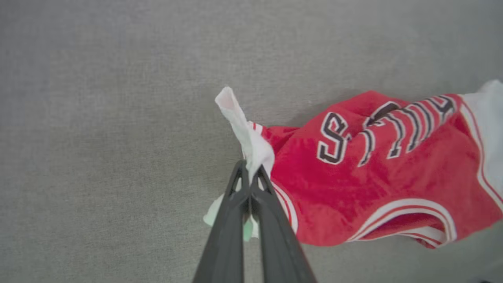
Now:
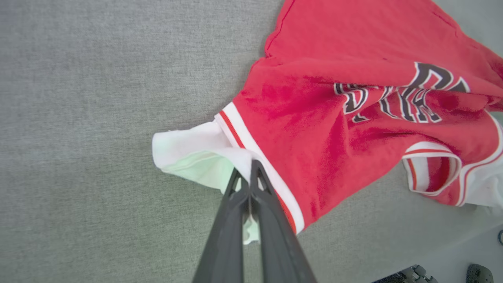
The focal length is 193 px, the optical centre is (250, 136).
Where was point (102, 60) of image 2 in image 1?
[166, 175]
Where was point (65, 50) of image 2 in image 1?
[138, 168]
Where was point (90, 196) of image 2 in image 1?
[160, 275]
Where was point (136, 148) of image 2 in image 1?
[191, 240]
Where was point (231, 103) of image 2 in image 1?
hidden
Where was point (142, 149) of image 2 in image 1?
[195, 241]
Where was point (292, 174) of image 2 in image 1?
hidden
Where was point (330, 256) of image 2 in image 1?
out of view
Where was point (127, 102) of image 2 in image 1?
[185, 207]
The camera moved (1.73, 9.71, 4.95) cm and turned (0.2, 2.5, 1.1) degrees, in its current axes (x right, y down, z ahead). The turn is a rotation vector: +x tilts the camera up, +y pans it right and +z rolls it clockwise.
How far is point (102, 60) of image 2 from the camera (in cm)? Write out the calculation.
Same point in image 1: (166, 175)
Lens distortion: small
With the camera's turn undone = (166, 175) rotated by (-0.2, -2.5, -1.1) degrees = (157, 178)
Shift in y = 178 - 60 = 118 px
Pixels from centre = 178 - 136 = 42 px
Depth = (focal length * move down - pixels from centre * move ahead) / shift = (193 * 9.71 - 42 * 4.95) / 118 = (1874.03 - 207.9) / 118 = 1666.13 / 118 = 14.1 cm
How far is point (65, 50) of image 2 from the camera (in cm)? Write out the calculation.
Same point in image 1: (138, 168)
Lens distortion: too large to triangulate
Depth ~ 13.3 cm
